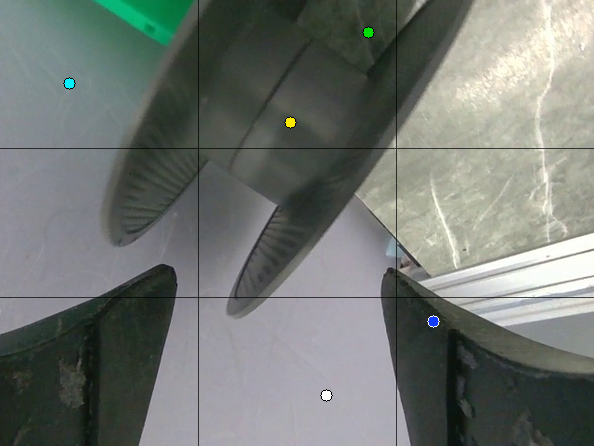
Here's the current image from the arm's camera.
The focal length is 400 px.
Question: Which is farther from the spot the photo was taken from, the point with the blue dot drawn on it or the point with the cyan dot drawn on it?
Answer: point with the cyan dot drawn on it

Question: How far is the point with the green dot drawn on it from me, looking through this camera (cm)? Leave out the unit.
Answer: 26.3

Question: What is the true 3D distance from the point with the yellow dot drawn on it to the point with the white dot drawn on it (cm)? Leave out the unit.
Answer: 21.5

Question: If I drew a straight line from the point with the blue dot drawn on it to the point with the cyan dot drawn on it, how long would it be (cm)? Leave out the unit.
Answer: 25.7

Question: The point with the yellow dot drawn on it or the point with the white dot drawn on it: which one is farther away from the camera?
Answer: point with the white dot drawn on it

